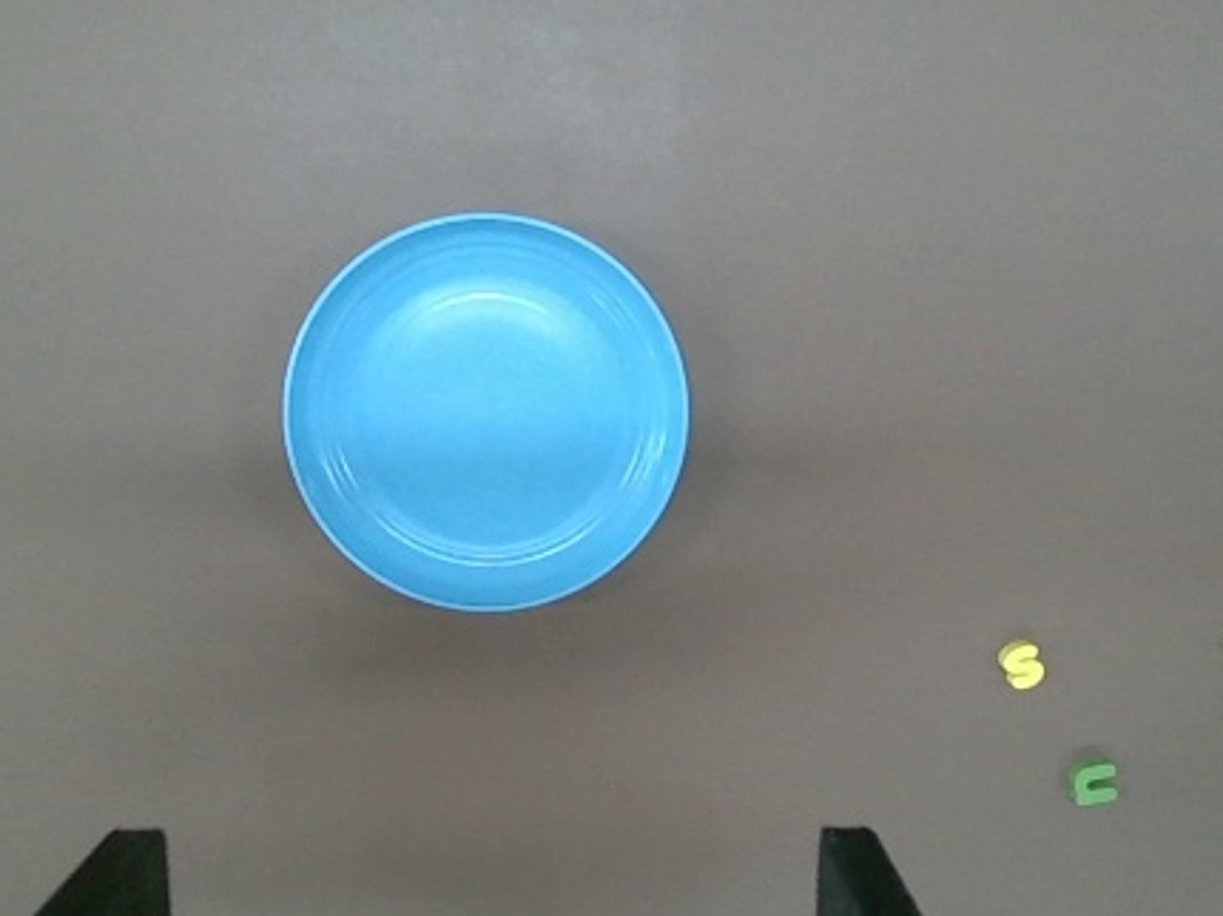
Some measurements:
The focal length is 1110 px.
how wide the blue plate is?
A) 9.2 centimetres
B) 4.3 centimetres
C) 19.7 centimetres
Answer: C) 19.7 centimetres
